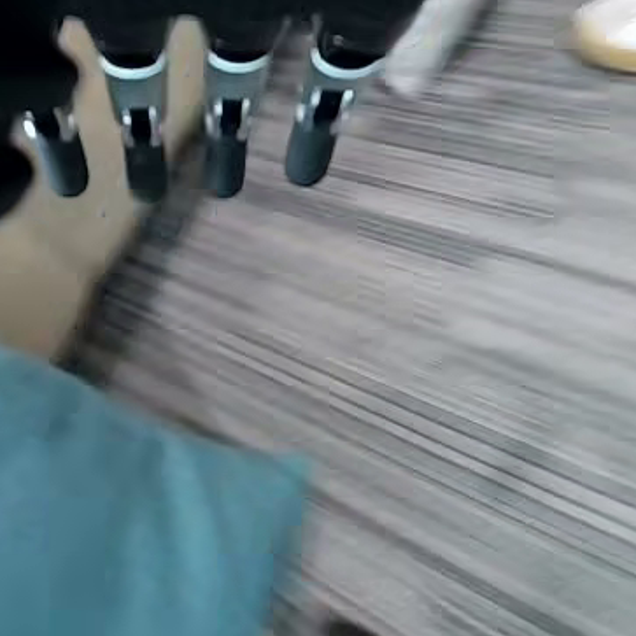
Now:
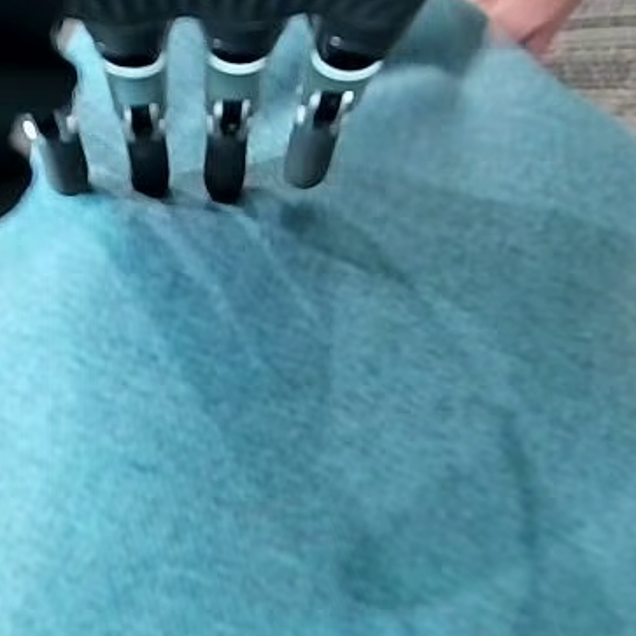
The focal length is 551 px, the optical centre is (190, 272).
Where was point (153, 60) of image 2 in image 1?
on the gripper
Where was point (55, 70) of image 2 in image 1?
on the gripper
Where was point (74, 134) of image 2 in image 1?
on the gripper
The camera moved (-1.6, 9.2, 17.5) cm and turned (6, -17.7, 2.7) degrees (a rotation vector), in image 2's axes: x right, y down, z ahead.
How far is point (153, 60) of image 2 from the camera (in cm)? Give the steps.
Match in image 1: it moves with the camera, so can't triangulate
Depth ≈ 11.9 cm
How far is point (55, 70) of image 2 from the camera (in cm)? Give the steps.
Match in image 1: it moves with the camera, so can't triangulate
Depth ≈ 6.0 cm
